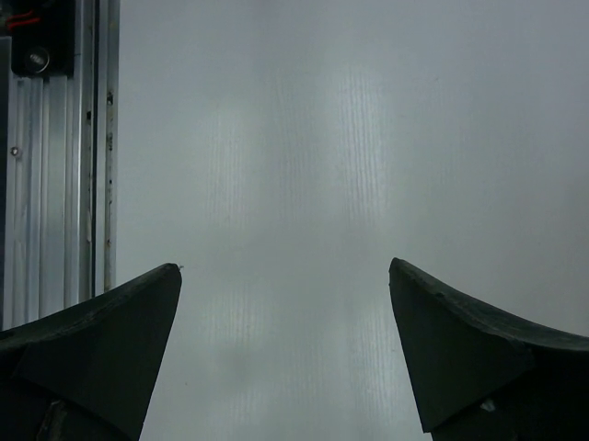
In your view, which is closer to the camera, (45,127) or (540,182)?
(540,182)

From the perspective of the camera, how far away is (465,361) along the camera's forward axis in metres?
0.08

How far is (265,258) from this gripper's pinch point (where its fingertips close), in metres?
0.22

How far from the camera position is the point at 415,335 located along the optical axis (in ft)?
0.39

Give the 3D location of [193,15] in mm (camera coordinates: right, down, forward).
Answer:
(-112, -227, 392)

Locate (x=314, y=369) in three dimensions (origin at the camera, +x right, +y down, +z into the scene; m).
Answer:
(0.018, 0.144, 0.354)

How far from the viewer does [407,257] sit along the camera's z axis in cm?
35.1

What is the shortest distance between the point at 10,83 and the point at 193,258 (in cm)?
29.9

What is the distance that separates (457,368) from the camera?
8.6 cm

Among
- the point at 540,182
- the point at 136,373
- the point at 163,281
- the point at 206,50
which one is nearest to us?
the point at 136,373

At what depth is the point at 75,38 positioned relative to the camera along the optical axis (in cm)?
40.3

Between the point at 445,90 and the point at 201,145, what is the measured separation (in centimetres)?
25.4

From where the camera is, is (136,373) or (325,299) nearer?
(136,373)

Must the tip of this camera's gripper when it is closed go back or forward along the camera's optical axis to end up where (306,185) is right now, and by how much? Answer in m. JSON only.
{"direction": "forward", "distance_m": 0.218}

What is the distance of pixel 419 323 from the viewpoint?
0.371ft

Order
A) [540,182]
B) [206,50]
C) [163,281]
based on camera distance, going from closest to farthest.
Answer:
[163,281], [540,182], [206,50]

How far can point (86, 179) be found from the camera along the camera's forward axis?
0.40 m

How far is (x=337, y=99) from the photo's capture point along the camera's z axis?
1.209ft

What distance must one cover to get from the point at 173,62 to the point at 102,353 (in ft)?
1.23

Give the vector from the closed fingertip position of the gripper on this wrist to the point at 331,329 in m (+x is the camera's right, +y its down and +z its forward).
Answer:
(0.040, 0.085, 0.206)

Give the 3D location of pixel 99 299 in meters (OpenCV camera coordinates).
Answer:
(-0.055, 0.022, 0.102)

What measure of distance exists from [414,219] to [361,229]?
0.05 metres

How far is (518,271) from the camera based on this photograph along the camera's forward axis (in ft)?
1.11

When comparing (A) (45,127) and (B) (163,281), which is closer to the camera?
(B) (163,281)

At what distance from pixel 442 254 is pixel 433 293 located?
0.26m

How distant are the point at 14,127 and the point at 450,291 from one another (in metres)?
0.49

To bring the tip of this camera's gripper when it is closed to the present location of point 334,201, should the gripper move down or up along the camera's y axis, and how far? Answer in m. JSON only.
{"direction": "up", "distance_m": 0.041}
